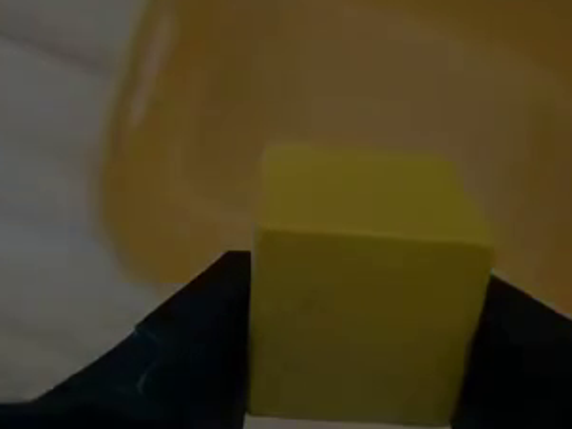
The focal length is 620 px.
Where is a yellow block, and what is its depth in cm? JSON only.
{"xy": [371, 261], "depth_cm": 7.8}
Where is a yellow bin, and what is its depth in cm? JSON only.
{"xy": [346, 29], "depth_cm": 20.2}
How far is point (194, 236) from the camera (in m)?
0.207
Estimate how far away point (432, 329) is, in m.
0.081
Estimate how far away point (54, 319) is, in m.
0.209
